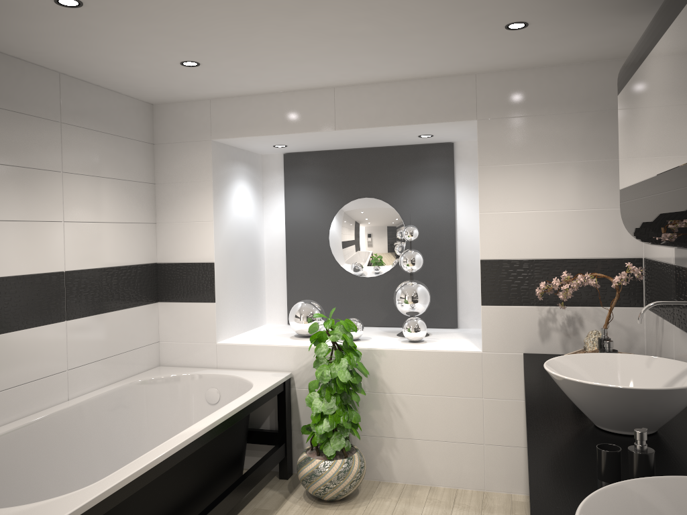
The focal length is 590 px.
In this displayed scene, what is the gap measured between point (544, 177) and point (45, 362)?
2.97 meters

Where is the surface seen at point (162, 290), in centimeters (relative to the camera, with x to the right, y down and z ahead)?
(-128, 37, 420)

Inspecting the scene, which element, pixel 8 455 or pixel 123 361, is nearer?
pixel 8 455

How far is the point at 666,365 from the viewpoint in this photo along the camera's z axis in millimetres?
2306

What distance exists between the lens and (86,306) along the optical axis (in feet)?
11.5

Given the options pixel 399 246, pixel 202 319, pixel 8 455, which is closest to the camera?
pixel 8 455

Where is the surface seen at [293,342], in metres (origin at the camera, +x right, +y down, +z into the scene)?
(-0.34, 0.71, 4.05)

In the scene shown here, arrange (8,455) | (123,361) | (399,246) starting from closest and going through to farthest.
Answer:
1. (8,455)
2. (123,361)
3. (399,246)

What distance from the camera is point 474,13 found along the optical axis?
2.59 m

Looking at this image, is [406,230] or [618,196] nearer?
[618,196]

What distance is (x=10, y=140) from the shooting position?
119 inches

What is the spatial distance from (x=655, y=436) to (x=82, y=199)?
313cm

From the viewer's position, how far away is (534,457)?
6.26ft

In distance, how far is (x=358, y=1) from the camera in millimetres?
2427

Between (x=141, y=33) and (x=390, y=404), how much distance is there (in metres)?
2.55

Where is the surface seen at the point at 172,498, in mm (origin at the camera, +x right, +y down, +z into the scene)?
(-789, 1205, 2749)

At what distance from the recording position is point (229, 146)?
14.2 feet

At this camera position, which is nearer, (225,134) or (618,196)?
(618,196)

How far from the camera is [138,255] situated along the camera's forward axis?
4.01 meters

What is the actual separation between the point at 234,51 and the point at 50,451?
7.46 feet

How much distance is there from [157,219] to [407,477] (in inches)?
95.1

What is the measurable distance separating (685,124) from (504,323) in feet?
7.19

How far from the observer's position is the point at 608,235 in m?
3.38
